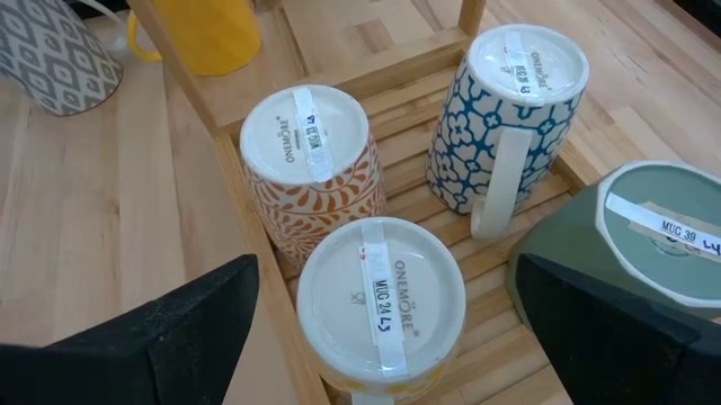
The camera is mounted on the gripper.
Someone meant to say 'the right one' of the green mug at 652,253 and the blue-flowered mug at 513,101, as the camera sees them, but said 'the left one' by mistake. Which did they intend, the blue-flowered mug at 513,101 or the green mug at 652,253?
the green mug
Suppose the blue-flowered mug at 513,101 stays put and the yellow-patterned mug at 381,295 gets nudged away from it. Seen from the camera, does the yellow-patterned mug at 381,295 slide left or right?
left
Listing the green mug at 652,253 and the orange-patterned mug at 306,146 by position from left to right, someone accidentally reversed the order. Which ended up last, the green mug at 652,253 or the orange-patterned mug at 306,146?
the orange-patterned mug
